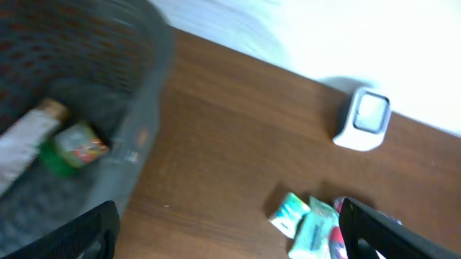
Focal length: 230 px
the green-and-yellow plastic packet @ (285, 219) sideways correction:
right by 11 centimeters
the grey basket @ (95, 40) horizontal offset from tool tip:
left by 19 centimeters
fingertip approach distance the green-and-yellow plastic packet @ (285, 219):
26 centimeters
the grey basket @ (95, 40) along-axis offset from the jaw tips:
27 centimeters
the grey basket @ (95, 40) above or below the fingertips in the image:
above
